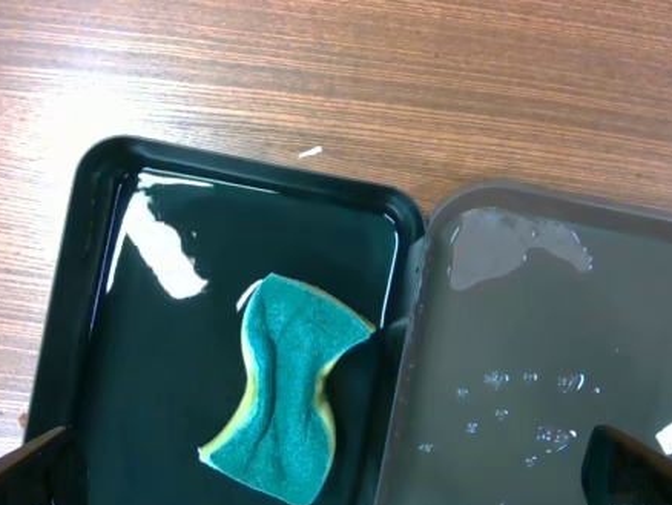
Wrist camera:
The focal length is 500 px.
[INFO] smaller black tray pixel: <108, 309>
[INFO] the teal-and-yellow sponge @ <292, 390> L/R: Left
